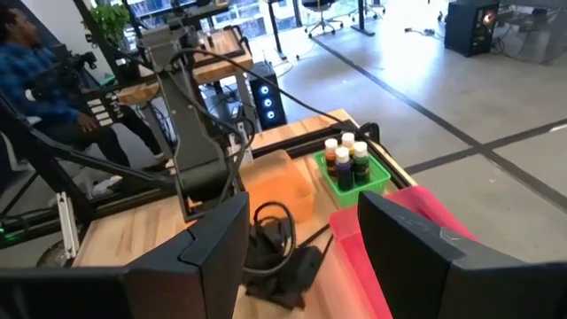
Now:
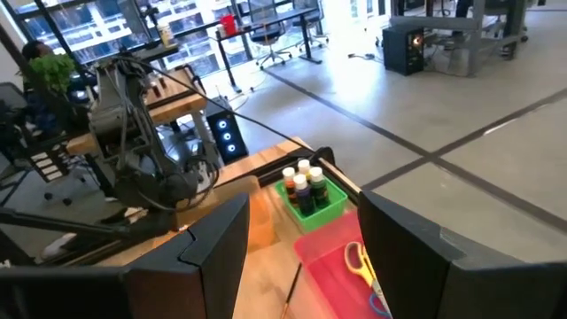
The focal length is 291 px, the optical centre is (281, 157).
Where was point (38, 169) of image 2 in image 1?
[92, 114]
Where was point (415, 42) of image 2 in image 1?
[486, 19]
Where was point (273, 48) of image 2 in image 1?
[324, 15]
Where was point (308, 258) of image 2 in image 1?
[341, 233]
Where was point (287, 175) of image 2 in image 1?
[329, 147]
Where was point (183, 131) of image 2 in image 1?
[225, 93]
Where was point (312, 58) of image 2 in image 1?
[364, 29]
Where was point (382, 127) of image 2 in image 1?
[431, 110]
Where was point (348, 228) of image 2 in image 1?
hidden
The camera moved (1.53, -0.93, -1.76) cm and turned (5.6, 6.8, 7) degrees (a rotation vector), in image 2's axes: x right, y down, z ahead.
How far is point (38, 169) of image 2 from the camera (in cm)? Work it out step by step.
Same point in image 1: (92, 114)
Lens distortion: small
Without the rotation = (92, 114) rotated by (-5.6, -6.8, -7) degrees = (37, 168)
Disparity in x = 37 - 38 = -1 px, too small to triangulate
Estimated depth ≈ 155.9 cm
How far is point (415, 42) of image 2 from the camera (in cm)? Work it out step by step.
Same point in image 1: (486, 19)
Lens distortion: small
Without the rotation = (486, 19) rotated by (-5.6, -6.8, -7) degrees = (417, 41)
Disparity in x = 417 - 415 = 2 px, too small to triangulate
Estimated depth ≈ 332.3 cm
